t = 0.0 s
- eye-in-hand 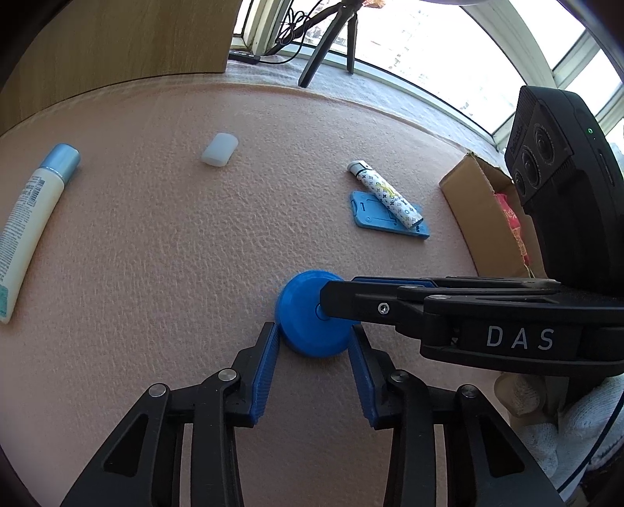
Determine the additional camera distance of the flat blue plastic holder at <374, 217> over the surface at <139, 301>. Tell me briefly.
Approximately 8.1 centimeters.
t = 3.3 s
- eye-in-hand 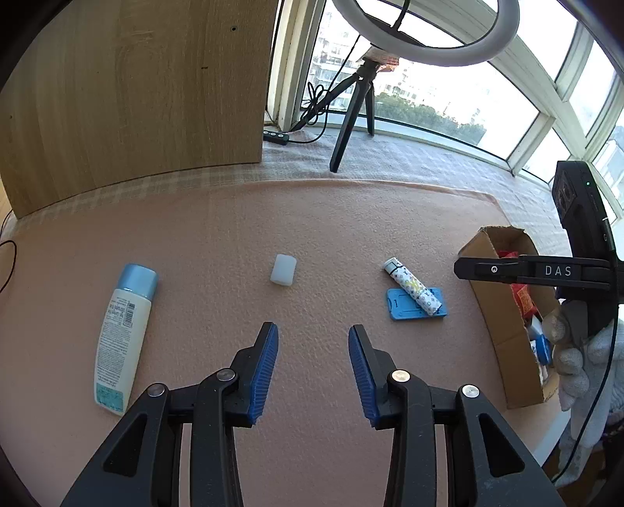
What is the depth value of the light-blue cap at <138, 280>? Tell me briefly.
It's about 18.1 centimeters away.
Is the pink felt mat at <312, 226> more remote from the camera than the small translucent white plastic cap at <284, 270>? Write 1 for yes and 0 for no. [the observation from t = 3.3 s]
1
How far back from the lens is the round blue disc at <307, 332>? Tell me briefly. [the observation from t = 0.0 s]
It's 12.0 centimeters away.
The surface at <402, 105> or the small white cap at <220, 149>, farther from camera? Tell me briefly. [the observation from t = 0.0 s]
The surface at <402, 105> is further.
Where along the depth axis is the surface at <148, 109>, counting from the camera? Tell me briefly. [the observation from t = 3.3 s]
20.9 centimeters from the camera.
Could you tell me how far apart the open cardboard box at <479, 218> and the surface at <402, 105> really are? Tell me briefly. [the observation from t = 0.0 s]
Best guess: 31.8 centimeters.
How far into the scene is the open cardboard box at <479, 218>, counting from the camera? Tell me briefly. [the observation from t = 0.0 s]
About 21.6 centimeters from the camera.
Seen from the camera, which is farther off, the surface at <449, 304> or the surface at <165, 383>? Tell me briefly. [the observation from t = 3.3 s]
The surface at <449, 304> is the farther one.
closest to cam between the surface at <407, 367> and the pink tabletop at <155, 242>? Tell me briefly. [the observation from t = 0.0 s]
The pink tabletop at <155, 242>.
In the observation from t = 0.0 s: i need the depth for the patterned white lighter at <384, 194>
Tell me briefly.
The depth is 19.2 centimeters.
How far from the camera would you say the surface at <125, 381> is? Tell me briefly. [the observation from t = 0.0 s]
I'd estimate 8.9 centimeters.
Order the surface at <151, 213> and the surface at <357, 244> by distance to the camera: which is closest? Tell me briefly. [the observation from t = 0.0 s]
The surface at <151, 213>, I think.
